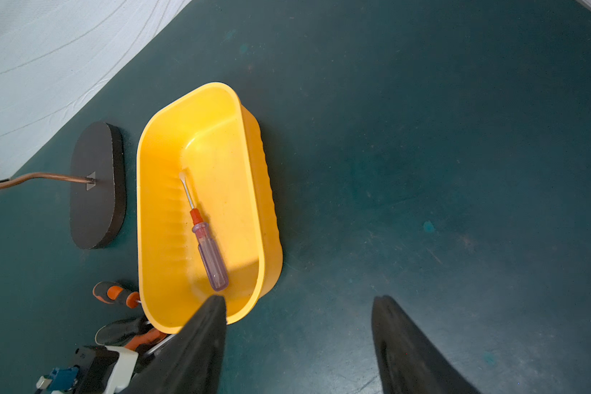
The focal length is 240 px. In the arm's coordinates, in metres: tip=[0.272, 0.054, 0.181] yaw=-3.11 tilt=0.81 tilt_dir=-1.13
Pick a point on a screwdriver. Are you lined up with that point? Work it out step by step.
Screwdriver: pixel (208, 249)
Where the gripper would land if it went straight down: (356, 271)
Offset right in the image ≈ -0.181 m
Offset up in the image ≈ 0.020 m
Image right, in the arm's axes = (cos(yaw), sin(yaw)) = (cos(-3.11), sin(-3.11)) = (-1.000, -0.032)
Image up, in the arm's axes = (-sin(yaw), cos(yaw)) = (0.032, -1.000)
Move = offset right × image right + offset up × image up = -0.181 × (-1.000, -0.032) + 0.020 × (0.032, -1.000) = (0.182, -0.014) m
Target = tip + move = (0.272, 0.054) + (0.182, -0.014) = (0.454, 0.040) m
Distance to move = √(0.182² + (-0.014)²) = 0.183 m
Lined up (within 0.02 m)? 0.183 ≥ 0.02, so no
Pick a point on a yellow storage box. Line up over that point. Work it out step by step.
Yellow storage box: pixel (201, 136)
Where the gripper would land if it went straight down: (356, 271)
Offset right in the image ≈ -0.217 m
Offset up in the image ≈ 0.173 m
Image right, in the arm's axes = (cos(yaw), sin(yaw)) = (cos(-3.11), sin(-3.11)) = (-1.000, -0.032)
Image up, in the arm's axes = (-sin(yaw), cos(yaw)) = (0.032, -1.000)
Move = offset right × image right + offset up × image up = -0.217 × (-1.000, -0.032) + 0.173 × (0.032, -1.000) = (0.223, -0.166) m
Target = tip + move = (0.272, 0.054) + (0.223, -0.166) = (0.495, -0.112) m
Distance to move = √(0.223² + (-0.166)²) = 0.278 m
Lined up already (within 0.02 m)? 0.278 ≥ 0.02, so no
